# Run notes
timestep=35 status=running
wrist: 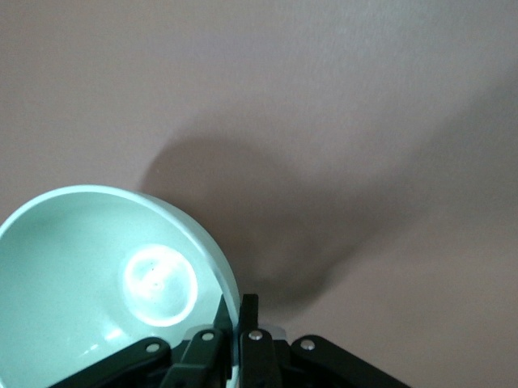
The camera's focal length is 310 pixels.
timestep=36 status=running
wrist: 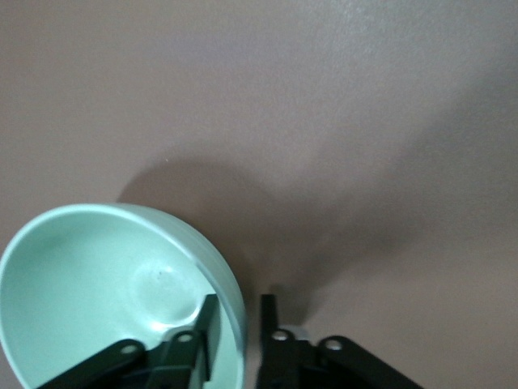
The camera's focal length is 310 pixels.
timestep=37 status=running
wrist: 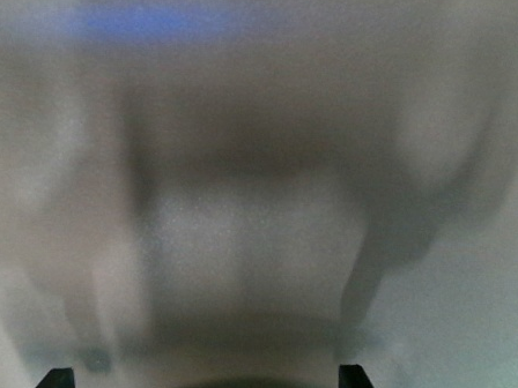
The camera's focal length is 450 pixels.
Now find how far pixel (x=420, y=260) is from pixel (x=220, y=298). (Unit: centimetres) 6.6 cm
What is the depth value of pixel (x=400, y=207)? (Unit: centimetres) 13.3 cm
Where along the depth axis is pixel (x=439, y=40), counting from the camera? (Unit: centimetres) 10.8 cm
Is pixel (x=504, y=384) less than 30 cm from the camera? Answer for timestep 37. Yes
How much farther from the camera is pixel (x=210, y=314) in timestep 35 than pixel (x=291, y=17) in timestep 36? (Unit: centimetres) 3.7 cm
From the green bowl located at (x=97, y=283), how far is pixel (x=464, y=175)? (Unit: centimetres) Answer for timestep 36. 21.0 cm
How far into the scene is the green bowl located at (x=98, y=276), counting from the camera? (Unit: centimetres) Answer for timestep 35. 19.0 cm
